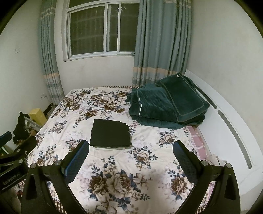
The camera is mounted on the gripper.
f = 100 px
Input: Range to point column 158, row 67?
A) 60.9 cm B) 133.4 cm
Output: B
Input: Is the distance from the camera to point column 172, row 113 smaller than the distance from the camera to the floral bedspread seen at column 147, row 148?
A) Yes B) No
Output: B
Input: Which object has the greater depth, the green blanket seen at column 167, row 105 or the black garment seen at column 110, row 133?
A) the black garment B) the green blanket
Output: B
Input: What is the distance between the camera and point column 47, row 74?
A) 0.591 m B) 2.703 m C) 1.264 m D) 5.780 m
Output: C
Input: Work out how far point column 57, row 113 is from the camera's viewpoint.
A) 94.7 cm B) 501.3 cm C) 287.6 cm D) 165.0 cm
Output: A
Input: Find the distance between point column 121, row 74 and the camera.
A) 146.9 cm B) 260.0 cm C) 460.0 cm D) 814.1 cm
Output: A
